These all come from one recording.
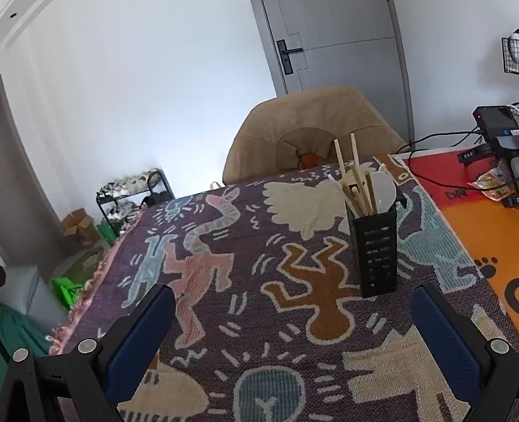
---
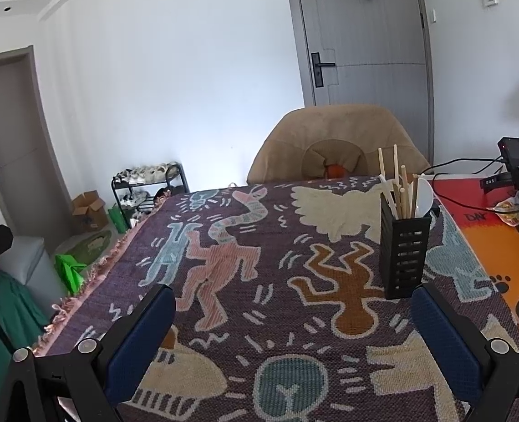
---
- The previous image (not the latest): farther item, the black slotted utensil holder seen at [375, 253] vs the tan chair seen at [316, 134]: the tan chair
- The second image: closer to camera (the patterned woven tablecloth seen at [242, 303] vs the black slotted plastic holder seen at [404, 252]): the black slotted plastic holder
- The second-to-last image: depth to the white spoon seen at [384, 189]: 25 cm
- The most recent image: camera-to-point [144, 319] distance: 9 cm
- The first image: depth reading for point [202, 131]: 194 cm
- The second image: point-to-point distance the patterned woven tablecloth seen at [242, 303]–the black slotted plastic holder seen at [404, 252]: 23 cm
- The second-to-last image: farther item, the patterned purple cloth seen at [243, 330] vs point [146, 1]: point [146, 1]
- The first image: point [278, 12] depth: 143 cm
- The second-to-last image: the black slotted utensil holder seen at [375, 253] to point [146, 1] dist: 212 cm
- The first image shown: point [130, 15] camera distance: 150 cm
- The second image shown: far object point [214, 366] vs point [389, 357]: point [214, 366]
